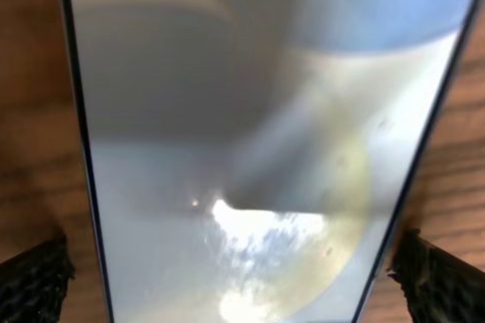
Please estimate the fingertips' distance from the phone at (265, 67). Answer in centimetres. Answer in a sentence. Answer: The Euclidean distance from the gripper fingertips to the phone at (265, 67) is 5.6 cm.
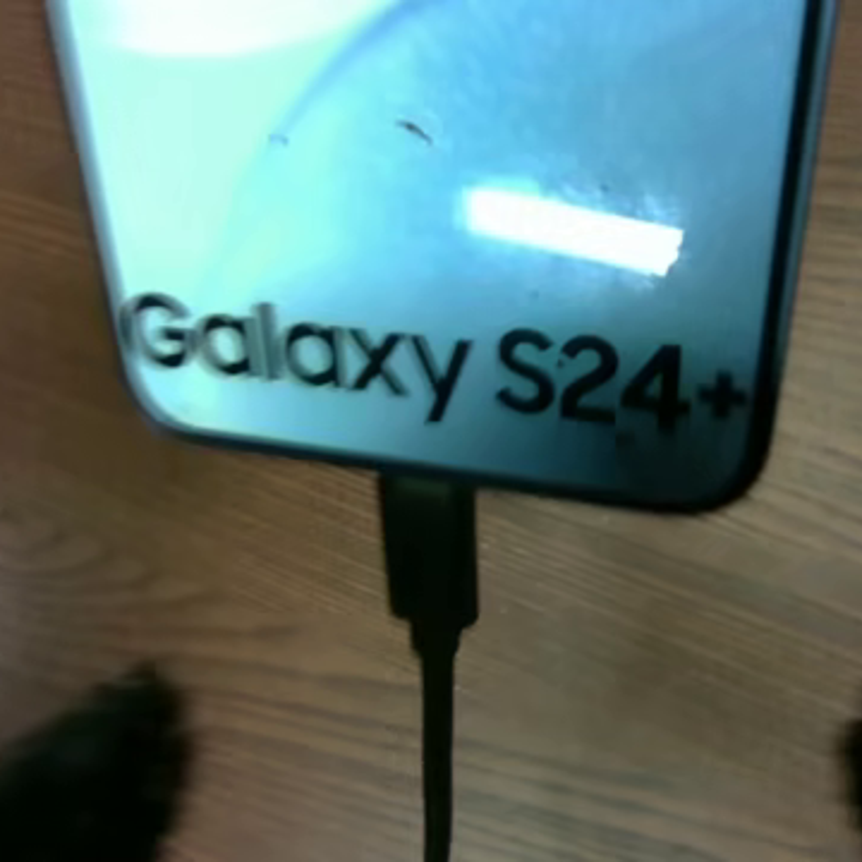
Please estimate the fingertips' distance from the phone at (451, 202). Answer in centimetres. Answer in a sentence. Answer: The Euclidean distance from the gripper fingertips to the phone at (451, 202) is 6.1 cm.
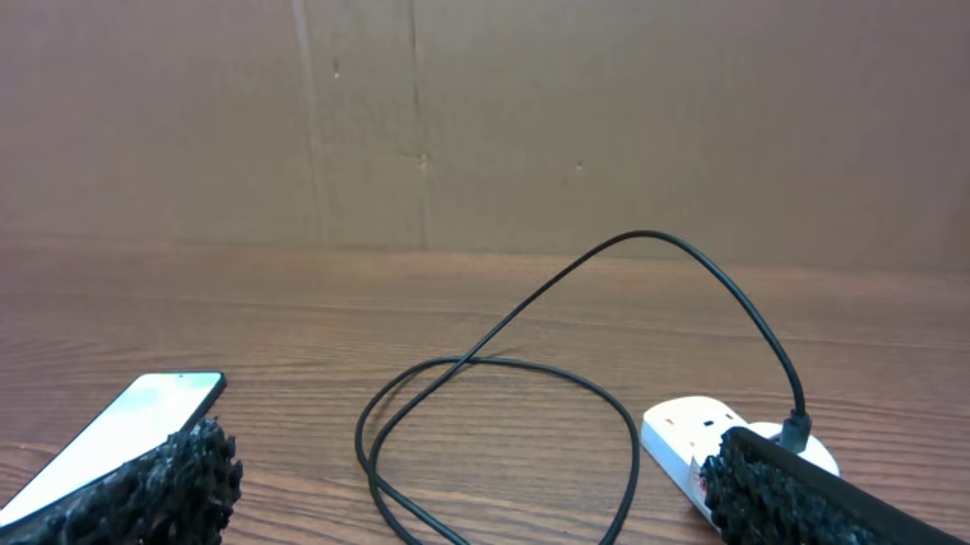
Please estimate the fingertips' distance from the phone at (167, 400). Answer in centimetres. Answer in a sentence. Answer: The Euclidean distance from the gripper fingertips to the phone at (167, 400) is 37.9 cm.
